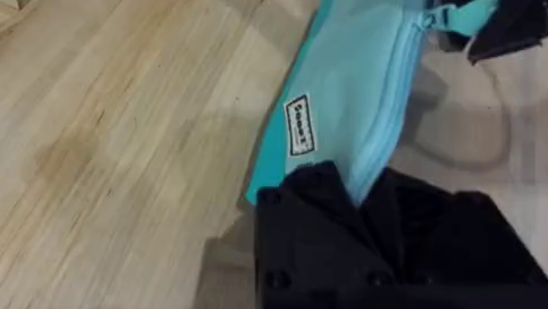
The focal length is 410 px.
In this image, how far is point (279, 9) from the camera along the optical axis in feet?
1.094

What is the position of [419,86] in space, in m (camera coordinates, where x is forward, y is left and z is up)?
(0.339, -0.116, 0.055)

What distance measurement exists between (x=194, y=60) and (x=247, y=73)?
39 mm

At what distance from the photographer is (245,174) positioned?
26.3 cm

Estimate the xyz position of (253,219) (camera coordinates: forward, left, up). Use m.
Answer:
(0.252, 0.013, -0.039)

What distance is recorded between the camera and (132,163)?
9.64 inches

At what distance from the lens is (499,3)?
0.181 metres

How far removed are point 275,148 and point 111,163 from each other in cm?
9.8

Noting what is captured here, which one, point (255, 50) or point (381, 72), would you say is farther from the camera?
point (255, 50)

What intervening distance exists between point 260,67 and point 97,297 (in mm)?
185

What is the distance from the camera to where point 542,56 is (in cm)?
40.1

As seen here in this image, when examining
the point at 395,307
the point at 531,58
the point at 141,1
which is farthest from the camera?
the point at 531,58

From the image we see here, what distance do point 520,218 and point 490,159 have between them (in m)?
0.047

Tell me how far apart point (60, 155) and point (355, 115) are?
168mm

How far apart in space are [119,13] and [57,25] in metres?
0.043

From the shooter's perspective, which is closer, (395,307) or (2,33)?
(395,307)

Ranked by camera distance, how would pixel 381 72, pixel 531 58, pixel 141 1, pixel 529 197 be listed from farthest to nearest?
pixel 531 58 > pixel 529 197 > pixel 141 1 > pixel 381 72

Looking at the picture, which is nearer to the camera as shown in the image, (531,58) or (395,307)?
(395,307)

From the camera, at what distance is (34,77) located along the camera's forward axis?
250mm

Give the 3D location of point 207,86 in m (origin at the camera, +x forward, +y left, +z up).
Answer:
(0.283, 0.047, 0.047)

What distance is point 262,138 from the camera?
0.911ft

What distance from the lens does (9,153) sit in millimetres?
227

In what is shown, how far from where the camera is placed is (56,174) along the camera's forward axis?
0.230 meters
